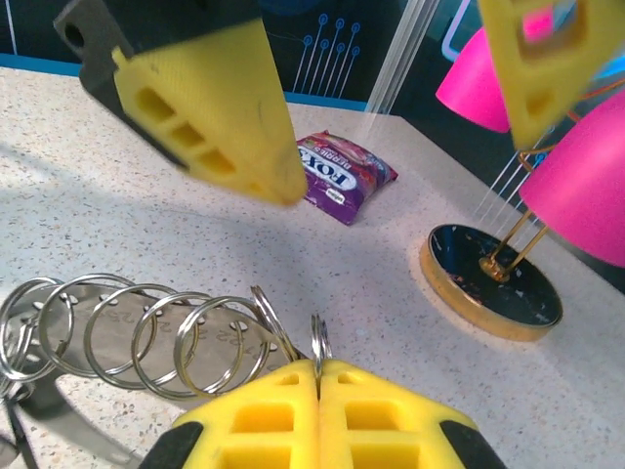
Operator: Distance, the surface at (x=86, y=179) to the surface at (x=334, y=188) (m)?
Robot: Close to 0.249 meters.
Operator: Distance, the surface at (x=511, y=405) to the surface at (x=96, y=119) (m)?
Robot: Close to 0.502 meters.
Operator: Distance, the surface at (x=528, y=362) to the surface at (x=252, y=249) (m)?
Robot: Close to 0.271 meters.
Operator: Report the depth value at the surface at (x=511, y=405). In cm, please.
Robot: Roughly 29.9 centimeters from the viewpoint.
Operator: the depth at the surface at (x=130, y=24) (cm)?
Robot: 8.6 centimeters from the camera.
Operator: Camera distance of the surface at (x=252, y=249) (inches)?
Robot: I'd say 13.6 inches.
